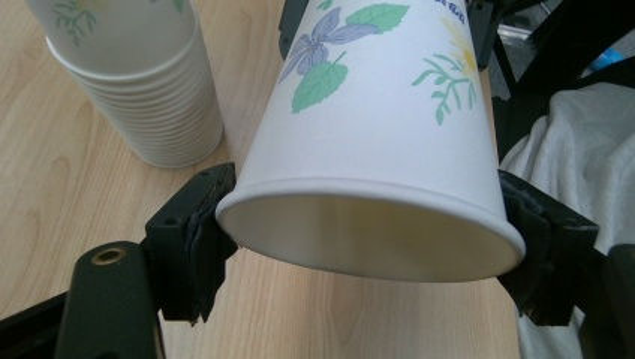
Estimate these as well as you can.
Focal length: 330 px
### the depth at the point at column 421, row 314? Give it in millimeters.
I'd estimate 229 millimetres.

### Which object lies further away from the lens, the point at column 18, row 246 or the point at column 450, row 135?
I'd go with the point at column 18, row 246.

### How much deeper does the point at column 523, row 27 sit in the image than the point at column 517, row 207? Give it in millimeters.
Looks like 1276 millimetres.

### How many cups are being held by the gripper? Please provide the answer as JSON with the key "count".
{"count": 1}

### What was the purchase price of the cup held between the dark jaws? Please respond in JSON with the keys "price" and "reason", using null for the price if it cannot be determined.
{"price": null, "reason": "The photo does not show what was paid for the cup."}

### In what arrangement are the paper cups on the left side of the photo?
They are stacked, nested one inside another.

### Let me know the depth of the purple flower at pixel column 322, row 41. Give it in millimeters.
Looks like 77 millimetres.

